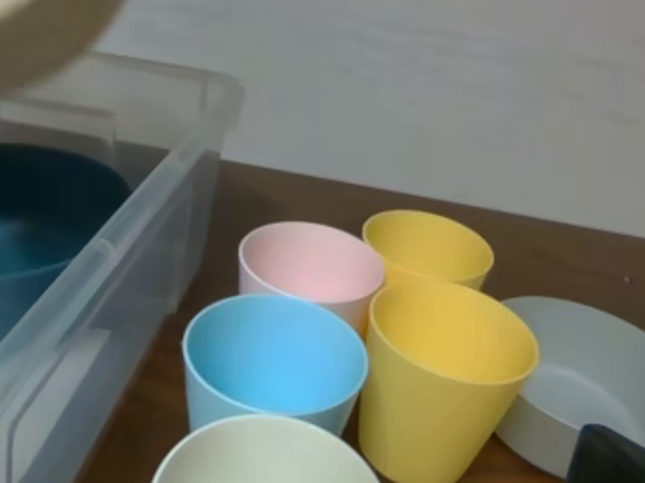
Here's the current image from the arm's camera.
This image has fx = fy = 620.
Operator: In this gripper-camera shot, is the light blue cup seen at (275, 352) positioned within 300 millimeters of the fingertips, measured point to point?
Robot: yes
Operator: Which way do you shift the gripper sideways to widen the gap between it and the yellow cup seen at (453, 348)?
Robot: left
